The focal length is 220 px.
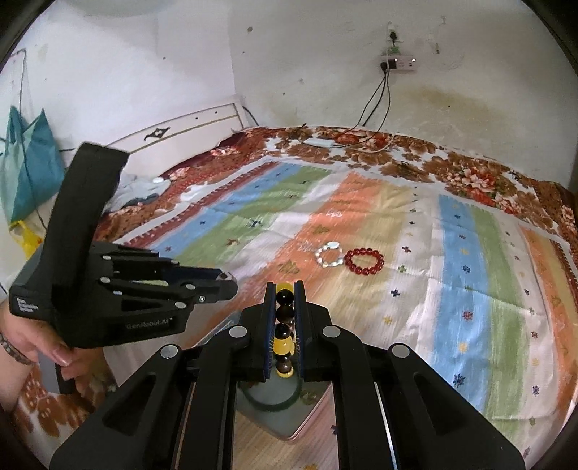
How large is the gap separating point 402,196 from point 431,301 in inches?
14.71

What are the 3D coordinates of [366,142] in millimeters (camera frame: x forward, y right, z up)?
(923, 362, 440)

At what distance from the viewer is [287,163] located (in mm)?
850

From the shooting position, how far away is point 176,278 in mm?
166

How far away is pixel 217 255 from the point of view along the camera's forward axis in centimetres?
43.2

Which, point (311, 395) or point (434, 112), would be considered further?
point (434, 112)

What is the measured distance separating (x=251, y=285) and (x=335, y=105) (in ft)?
3.331

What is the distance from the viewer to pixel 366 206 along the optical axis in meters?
0.552

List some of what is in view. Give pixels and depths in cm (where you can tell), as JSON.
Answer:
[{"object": "black-and-yellow bead bracelet", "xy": [284, 315]}, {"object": "white headboard", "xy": [188, 127], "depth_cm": 98.6}]

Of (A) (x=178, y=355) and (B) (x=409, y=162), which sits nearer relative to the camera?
(A) (x=178, y=355)

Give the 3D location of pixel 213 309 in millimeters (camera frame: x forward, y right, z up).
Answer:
(321, -117, -113)

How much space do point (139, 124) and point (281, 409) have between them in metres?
1.158

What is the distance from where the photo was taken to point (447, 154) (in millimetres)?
733

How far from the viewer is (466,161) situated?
0.687 m

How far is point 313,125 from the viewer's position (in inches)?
43.27

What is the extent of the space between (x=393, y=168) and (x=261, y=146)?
0.628 m

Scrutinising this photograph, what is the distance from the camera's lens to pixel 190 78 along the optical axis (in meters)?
0.910

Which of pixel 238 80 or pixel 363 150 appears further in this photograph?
pixel 238 80
